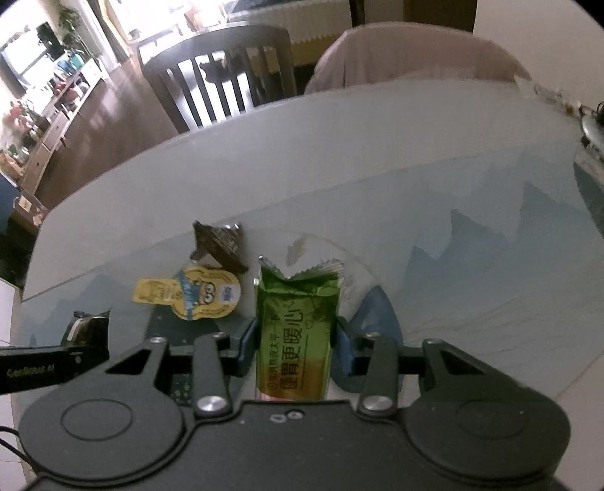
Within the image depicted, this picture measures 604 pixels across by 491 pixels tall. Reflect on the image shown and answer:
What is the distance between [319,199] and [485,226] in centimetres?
18.2

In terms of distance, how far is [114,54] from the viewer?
282.5cm

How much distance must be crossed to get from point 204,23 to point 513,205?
412.7cm

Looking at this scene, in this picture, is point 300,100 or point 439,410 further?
point 300,100

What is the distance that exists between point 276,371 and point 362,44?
62.5 cm

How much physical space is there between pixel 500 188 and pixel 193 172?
385mm

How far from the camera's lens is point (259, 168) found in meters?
0.320

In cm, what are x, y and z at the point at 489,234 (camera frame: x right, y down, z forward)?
(20.1, -2.4, 24.2)

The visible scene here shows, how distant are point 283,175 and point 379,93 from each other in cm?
21.1

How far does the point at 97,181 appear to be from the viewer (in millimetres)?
381

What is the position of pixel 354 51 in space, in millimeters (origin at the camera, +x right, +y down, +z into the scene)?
(125, -441, 475)

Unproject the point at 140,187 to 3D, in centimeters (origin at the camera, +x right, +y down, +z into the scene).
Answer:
(-21.9, -9.9, 34.7)

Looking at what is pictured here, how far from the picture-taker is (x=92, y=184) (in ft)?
1.255

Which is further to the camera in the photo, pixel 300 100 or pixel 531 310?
pixel 300 100

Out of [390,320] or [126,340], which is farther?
[126,340]

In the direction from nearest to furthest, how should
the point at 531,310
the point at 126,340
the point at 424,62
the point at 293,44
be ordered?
1. the point at 531,310
2. the point at 126,340
3. the point at 424,62
4. the point at 293,44

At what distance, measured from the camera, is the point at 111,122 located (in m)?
2.097

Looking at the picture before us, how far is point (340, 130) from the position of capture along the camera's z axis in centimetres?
32.9

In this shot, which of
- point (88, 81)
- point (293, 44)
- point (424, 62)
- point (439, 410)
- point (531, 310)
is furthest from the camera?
point (88, 81)

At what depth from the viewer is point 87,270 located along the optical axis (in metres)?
0.302

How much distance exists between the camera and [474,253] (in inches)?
9.34

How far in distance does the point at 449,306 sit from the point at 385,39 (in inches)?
21.78

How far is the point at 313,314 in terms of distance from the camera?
130 mm
